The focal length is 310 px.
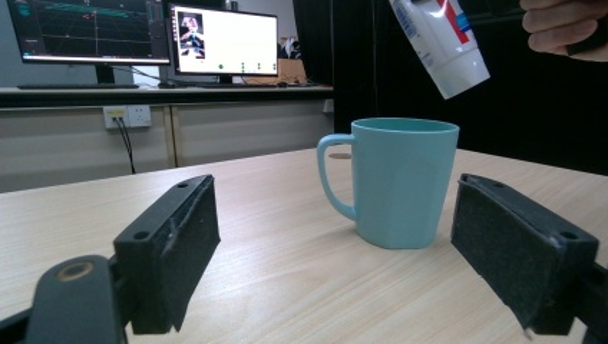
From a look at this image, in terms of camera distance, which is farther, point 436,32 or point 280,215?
point 280,215

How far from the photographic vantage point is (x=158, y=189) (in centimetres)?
40.2

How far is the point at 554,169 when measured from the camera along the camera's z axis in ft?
1.666

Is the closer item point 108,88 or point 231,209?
point 231,209

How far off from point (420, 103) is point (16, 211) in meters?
1.303

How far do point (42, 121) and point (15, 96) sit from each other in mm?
109

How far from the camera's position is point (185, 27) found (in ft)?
4.873

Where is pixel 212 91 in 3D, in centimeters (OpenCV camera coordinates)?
(-40.9, -36.5, 139.4)

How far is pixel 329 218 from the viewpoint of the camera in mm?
323

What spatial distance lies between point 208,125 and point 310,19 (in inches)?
35.59

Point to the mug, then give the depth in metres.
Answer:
(395,179), 0.241 metres

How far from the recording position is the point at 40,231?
29.1 cm

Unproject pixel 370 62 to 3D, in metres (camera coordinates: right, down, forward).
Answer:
(0.299, -0.495, 1.399)

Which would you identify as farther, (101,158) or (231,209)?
(101,158)

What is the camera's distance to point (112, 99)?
119.9 centimetres

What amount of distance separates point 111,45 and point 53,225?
4.697 feet

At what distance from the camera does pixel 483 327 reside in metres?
0.179

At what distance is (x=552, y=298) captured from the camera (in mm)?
65
